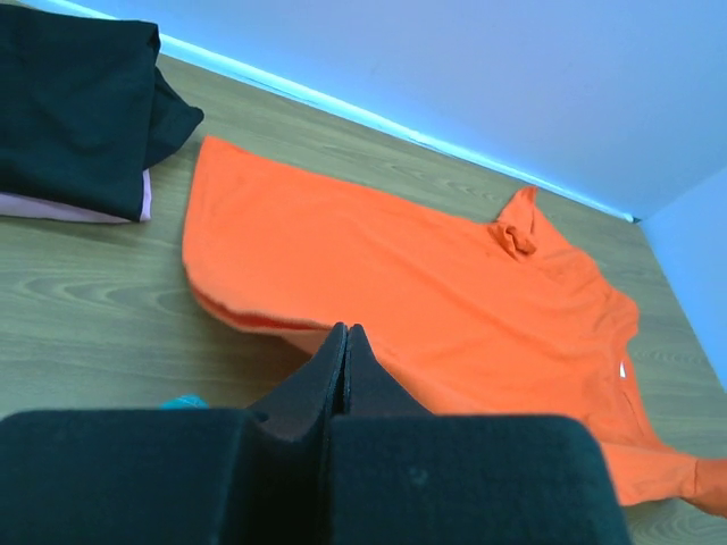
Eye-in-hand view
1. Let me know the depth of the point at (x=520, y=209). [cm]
68.9cm
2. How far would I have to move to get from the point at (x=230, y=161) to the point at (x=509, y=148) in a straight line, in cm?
46.5cm
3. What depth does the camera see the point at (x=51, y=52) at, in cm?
37.2cm
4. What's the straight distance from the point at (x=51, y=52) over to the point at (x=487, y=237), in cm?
51.3cm
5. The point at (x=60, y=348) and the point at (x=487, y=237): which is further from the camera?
the point at (x=487, y=237)
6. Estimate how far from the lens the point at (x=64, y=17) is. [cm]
39.9cm
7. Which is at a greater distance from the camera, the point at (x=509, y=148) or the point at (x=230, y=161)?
the point at (x=509, y=148)
